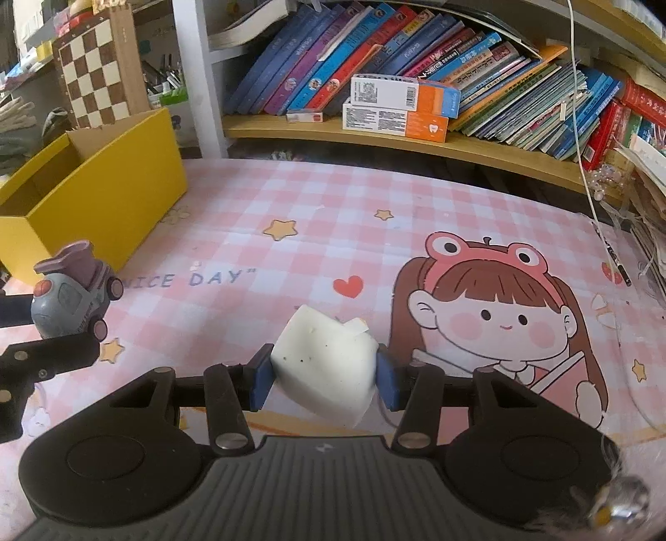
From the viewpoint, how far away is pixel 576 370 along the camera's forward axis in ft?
0.609

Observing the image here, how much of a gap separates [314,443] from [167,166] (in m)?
0.371

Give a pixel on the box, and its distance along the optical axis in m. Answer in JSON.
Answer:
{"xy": [103, 196], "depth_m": 0.240}

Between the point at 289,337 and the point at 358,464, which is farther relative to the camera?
the point at 289,337

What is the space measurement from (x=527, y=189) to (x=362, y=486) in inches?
24.37

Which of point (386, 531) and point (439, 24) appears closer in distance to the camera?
point (386, 531)

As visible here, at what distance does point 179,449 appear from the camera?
4.8 cm

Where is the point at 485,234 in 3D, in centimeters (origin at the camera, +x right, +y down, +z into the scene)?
(17.9, -4.6, 30.5)

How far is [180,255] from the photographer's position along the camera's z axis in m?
0.294

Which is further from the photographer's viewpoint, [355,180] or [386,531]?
[355,180]

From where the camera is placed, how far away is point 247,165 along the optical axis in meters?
0.423

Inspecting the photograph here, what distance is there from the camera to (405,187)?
0.367 metres

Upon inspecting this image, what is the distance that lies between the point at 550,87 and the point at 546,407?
493 millimetres

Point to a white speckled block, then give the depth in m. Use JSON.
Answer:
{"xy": [326, 361], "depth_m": 0.130}

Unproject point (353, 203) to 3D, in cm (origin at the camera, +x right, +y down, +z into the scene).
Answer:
(3.6, -8.3, 34.5)

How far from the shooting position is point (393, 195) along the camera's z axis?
355 mm

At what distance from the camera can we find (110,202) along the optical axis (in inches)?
9.93

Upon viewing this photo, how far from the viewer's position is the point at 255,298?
0.252 metres

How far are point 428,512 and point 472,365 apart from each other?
193mm

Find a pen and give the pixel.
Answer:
(615,258)
